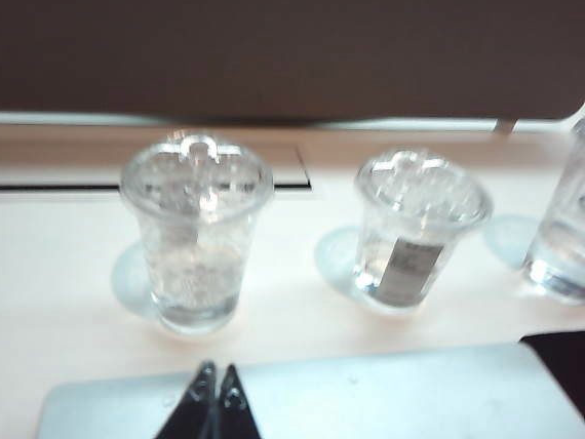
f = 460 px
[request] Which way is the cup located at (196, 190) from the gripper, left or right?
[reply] Left
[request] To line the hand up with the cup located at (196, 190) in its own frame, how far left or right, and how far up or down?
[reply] 1.4 inches left / 2.3 inches down
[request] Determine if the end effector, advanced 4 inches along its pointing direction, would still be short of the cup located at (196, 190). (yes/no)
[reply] Yes
